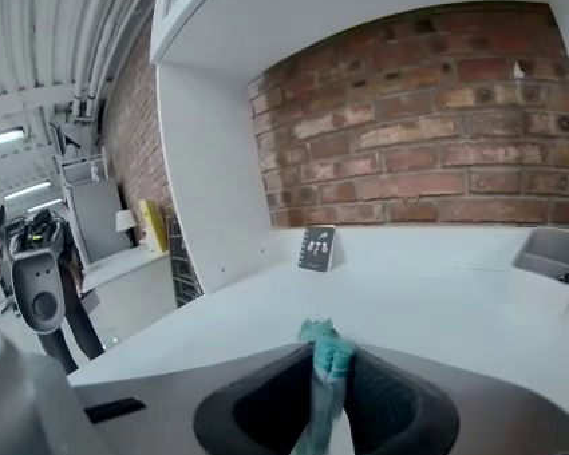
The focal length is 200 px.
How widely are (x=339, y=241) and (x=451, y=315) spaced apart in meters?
0.27

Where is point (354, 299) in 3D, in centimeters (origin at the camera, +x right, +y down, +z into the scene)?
(10.6, 11.2, 28.8)

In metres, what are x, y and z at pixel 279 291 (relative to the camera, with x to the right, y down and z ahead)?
(-0.013, 0.121, 0.379)

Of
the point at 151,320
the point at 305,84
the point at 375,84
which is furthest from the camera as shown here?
the point at 151,320

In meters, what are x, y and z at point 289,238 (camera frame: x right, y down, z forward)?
(0.013, 0.029, 0.529)

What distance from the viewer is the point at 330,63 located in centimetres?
41.9

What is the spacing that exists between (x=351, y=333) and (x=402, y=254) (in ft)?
0.69

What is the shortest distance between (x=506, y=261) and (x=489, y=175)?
0.577ft

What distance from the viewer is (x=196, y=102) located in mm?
417

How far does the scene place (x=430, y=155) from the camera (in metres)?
0.34

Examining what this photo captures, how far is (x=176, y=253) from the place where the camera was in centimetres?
104.2

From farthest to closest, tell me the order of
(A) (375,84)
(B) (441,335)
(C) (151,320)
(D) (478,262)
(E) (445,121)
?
(C) (151,320), (A) (375,84), (E) (445,121), (D) (478,262), (B) (441,335)

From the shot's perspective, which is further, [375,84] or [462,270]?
[375,84]

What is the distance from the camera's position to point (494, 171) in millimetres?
254

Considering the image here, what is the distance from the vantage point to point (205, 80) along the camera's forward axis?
16.83 inches

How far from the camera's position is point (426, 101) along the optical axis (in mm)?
311

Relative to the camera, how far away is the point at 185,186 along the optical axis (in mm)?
410

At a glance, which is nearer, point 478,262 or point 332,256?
point 478,262

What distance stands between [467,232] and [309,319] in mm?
304

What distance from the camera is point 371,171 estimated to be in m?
0.43

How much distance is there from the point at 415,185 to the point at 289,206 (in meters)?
0.36

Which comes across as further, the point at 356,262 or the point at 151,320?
the point at 151,320

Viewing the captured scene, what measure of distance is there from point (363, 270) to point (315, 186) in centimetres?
26.8
